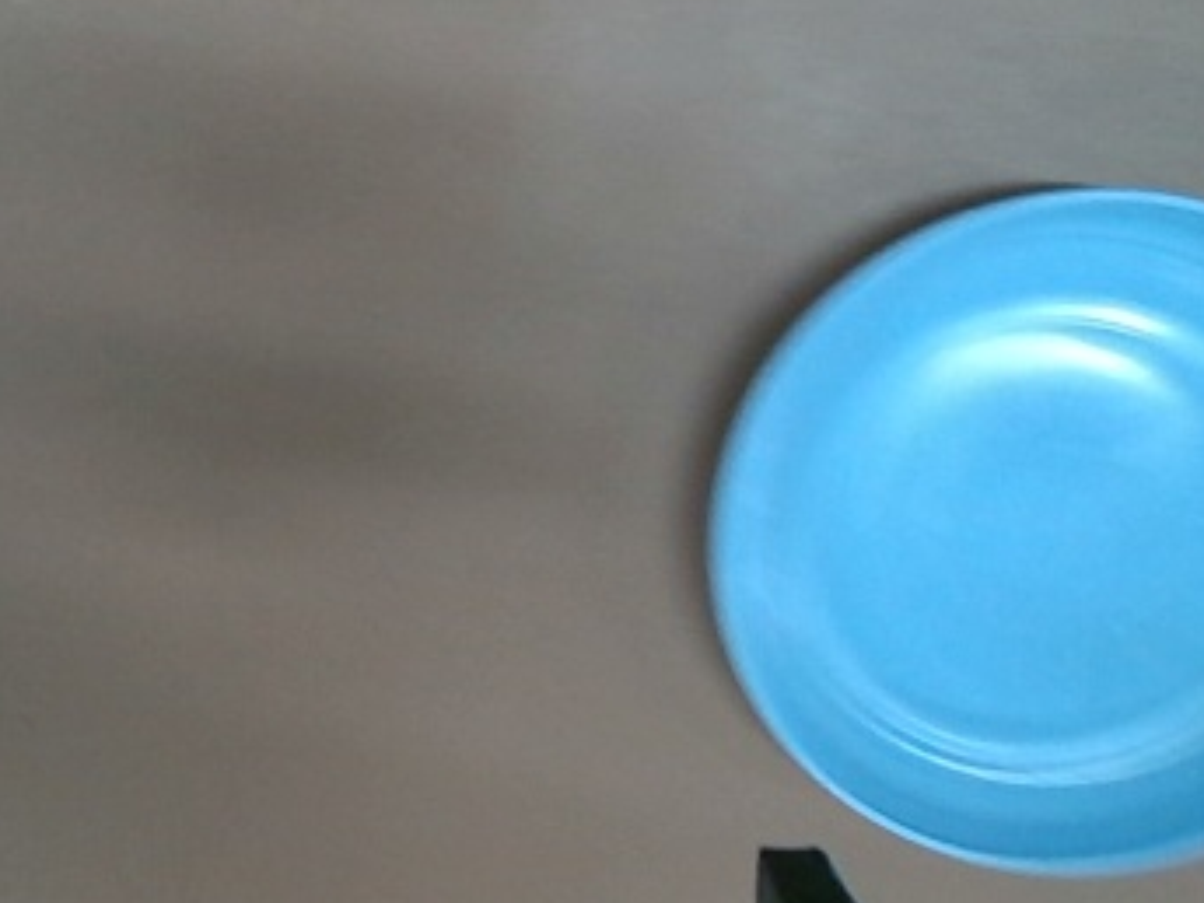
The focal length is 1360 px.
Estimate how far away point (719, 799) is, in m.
0.421
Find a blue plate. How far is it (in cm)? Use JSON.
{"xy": [1093, 502], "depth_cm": 38.7}
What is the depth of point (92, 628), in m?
0.432
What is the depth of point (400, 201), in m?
0.396
